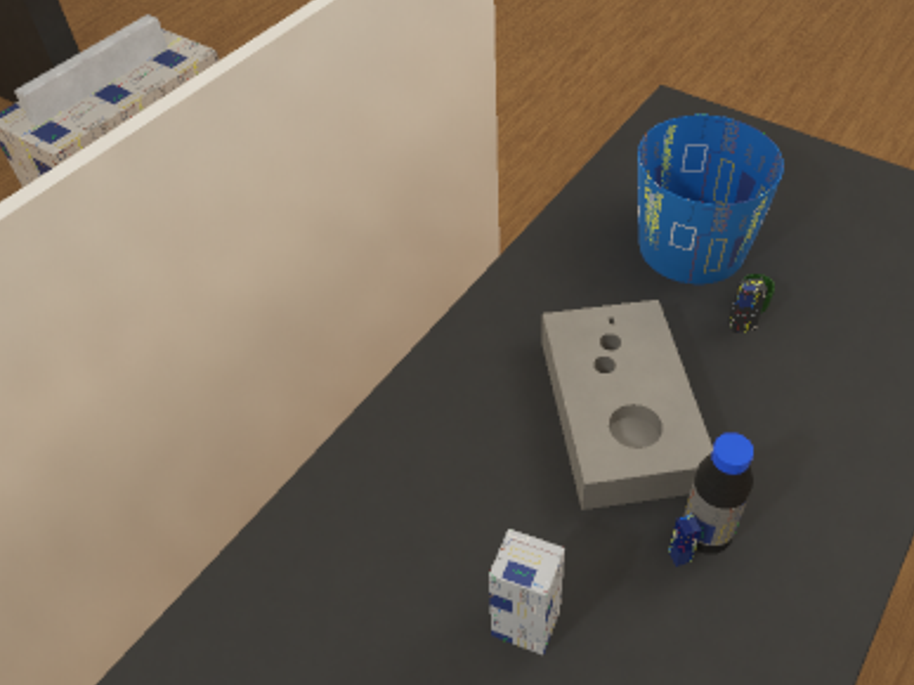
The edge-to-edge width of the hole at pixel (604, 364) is 2.2 cm.
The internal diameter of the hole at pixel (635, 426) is 4.9 cm.
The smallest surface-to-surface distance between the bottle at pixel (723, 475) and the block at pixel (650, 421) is 1.5 cm.
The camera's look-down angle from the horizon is 49°.
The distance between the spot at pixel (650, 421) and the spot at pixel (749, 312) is 17.8 cm.
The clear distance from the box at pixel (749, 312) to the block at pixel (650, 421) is 8.1 cm.
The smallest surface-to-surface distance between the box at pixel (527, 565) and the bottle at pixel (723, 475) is 13.0 cm.
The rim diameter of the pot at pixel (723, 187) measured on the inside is 14.8 cm.
